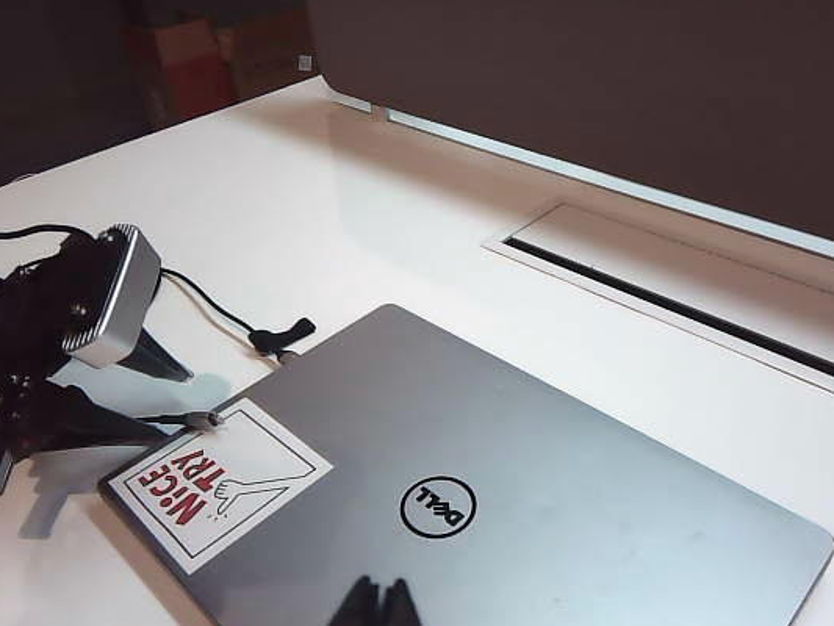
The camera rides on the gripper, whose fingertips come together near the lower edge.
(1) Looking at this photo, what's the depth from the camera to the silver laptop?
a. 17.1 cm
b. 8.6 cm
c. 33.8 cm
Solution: c.
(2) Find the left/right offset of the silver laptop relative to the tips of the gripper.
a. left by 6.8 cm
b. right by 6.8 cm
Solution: b.
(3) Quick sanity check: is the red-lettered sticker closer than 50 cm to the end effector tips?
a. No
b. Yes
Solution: b.
